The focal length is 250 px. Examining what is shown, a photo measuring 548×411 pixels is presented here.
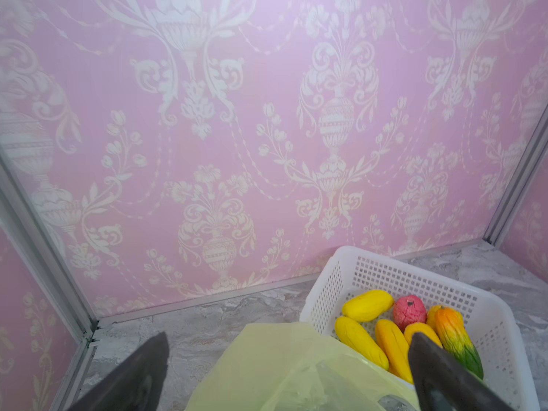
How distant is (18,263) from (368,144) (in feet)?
2.358

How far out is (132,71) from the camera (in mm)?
419

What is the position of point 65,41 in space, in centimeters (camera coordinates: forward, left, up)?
(38.9, 31.2, 22.9)

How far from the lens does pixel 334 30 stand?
1.458 ft

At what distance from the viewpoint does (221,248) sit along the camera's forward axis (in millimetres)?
610

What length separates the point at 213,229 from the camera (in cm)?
58.3

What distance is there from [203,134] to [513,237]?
969 mm

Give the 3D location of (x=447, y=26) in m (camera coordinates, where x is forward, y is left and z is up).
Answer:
(0.476, -0.348, 0.336)

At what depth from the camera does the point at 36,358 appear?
0.485 m

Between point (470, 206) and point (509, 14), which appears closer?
point (509, 14)

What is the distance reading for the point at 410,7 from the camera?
44.9cm

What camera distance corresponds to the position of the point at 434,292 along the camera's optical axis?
20.46 inches

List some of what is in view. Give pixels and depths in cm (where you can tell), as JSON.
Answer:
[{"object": "desk", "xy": [205, 324], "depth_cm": 58.0}, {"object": "fruit", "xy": [388, 333], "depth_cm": 48.4}, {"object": "bag", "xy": [281, 374]}, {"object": "basket", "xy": [415, 283], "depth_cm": 53.9}]

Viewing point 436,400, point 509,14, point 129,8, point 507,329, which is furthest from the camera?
point 509,14

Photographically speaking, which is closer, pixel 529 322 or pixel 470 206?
pixel 529 322

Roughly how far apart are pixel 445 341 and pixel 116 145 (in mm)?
693

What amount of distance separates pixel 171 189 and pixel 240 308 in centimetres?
30.8

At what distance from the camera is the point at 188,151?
49.4 cm
